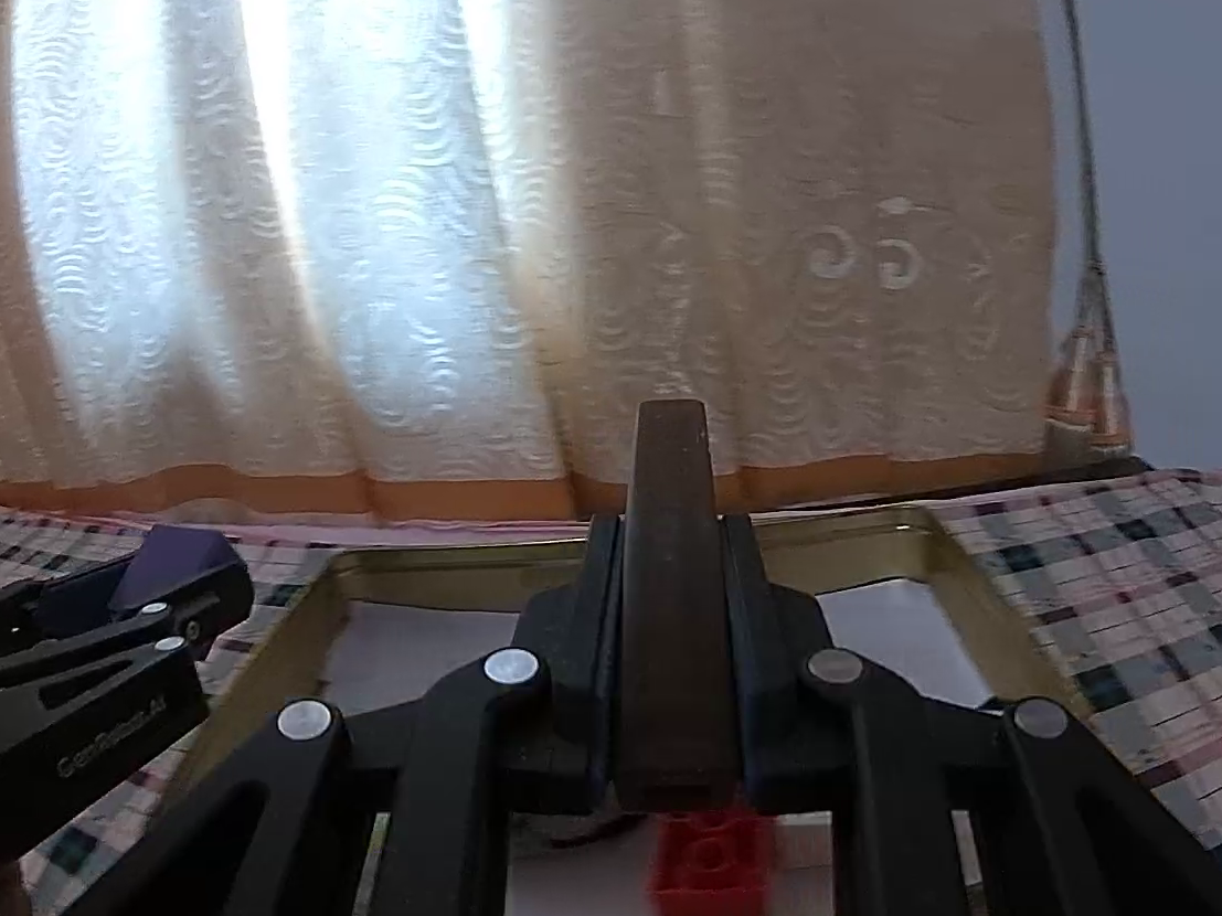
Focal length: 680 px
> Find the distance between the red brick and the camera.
152 millimetres
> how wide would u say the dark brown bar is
15 millimetres
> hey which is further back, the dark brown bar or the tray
The tray
